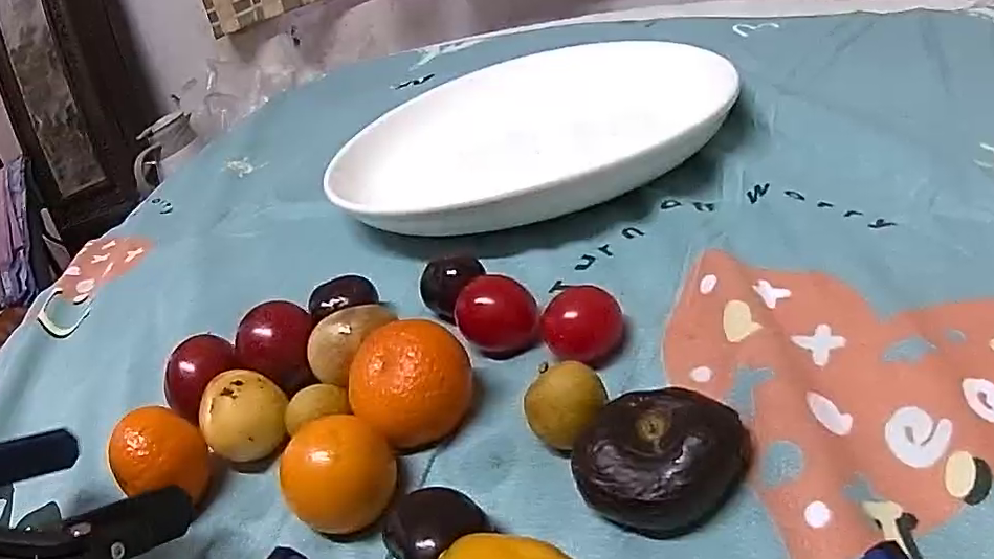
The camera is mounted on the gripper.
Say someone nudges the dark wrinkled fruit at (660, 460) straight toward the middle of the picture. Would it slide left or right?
left
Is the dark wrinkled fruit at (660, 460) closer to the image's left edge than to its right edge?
no
